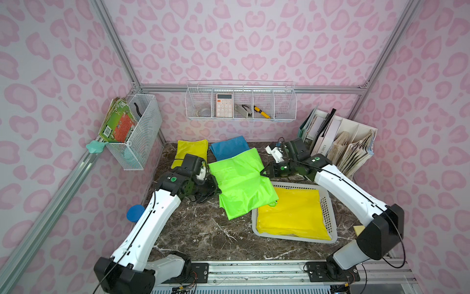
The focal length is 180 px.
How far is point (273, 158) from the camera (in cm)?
71.6
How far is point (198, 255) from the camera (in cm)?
79.8
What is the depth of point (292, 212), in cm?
83.1
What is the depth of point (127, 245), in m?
0.404
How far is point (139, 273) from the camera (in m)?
0.398
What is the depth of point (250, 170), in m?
0.790
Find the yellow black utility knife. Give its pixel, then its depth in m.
(256, 108), 1.011 m
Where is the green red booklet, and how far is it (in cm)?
(120, 120), 74.8 cm
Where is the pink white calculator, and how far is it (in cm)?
(224, 100), 96.6 cm
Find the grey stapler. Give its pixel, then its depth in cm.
(246, 112), 90.8 cm
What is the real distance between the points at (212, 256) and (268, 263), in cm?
24.2
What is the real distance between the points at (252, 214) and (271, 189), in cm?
15.8
